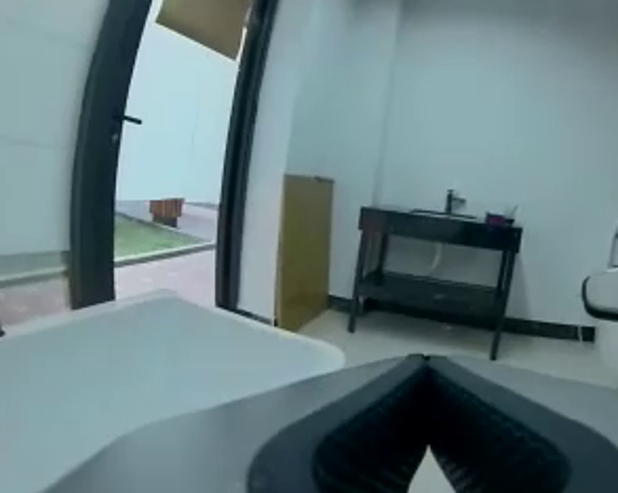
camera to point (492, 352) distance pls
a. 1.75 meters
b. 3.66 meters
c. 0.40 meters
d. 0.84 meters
a. 1.75 meters
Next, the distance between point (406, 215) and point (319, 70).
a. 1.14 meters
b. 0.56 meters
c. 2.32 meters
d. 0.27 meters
a. 1.14 meters
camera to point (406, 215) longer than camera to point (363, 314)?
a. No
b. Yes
a. No
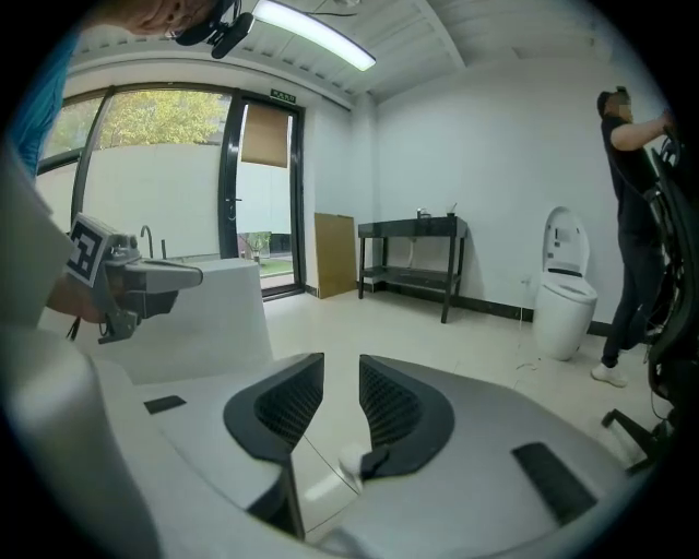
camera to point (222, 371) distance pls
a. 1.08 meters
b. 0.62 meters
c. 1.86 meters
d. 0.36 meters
b. 0.62 meters
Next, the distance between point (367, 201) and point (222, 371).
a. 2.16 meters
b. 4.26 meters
a. 2.16 meters
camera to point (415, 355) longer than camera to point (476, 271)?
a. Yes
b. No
b. No
